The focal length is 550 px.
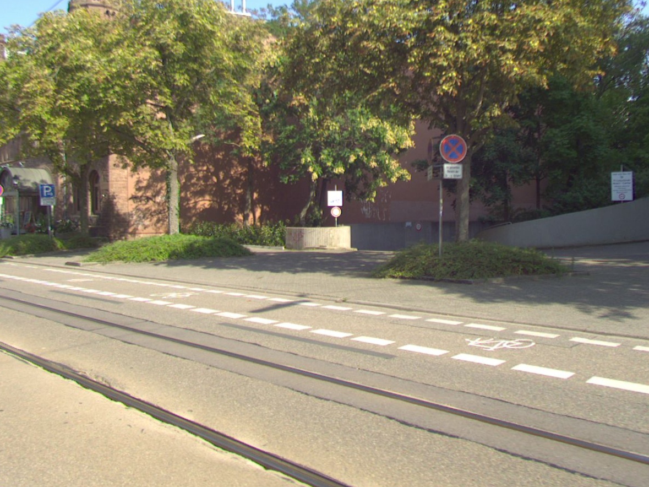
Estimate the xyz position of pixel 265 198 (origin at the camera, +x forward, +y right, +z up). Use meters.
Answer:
(33.50, -3.59, 2.71)

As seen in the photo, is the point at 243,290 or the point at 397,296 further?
the point at 243,290

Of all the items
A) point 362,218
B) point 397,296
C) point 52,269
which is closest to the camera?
point 397,296

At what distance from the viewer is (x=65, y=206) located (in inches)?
1358

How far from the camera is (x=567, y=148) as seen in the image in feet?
75.8

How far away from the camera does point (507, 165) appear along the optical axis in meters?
24.3

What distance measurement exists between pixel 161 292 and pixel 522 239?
1739cm

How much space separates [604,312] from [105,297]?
8.90m

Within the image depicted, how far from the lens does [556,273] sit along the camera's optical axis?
12038 millimetres

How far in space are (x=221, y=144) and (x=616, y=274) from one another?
68.6 ft

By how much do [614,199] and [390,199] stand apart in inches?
613

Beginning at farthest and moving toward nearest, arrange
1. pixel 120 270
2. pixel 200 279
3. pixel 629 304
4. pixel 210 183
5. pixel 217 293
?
pixel 210 183
pixel 120 270
pixel 200 279
pixel 217 293
pixel 629 304

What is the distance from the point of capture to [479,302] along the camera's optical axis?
31.2 feet

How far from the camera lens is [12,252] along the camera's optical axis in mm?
23234

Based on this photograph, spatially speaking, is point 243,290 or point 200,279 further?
point 200,279

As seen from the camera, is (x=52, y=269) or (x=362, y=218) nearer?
(x=52, y=269)

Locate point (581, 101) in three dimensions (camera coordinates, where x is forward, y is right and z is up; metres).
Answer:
(24.02, 11.54, 6.18)

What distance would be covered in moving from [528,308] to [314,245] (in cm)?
1455

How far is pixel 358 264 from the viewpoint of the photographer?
17.3 metres

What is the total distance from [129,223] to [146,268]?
13.8 meters

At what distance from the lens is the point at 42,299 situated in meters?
10.8

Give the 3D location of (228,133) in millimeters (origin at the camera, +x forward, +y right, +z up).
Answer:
(27769, -4886, 5448)

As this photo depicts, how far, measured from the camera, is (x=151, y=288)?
12.8m
